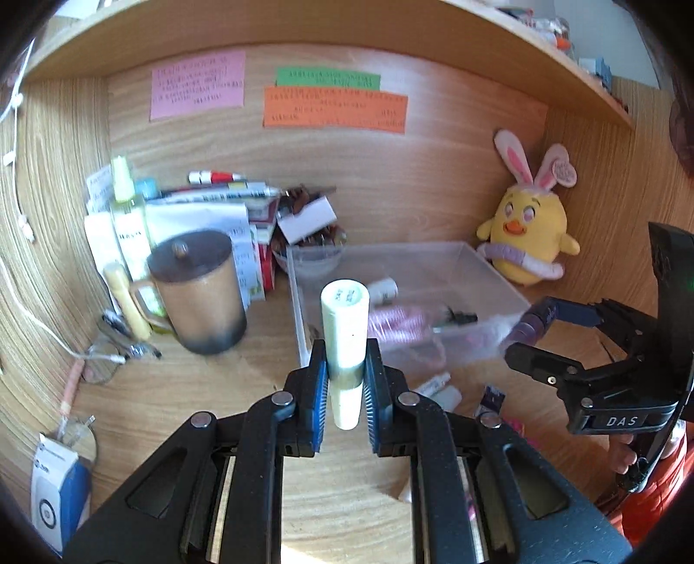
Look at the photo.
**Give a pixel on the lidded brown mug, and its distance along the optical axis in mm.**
x=200, y=291, 210 mm

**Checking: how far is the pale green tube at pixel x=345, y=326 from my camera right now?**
89 mm

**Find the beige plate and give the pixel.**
Not visible

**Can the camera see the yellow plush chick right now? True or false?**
True

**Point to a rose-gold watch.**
Not in frame

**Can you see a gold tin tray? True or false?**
False

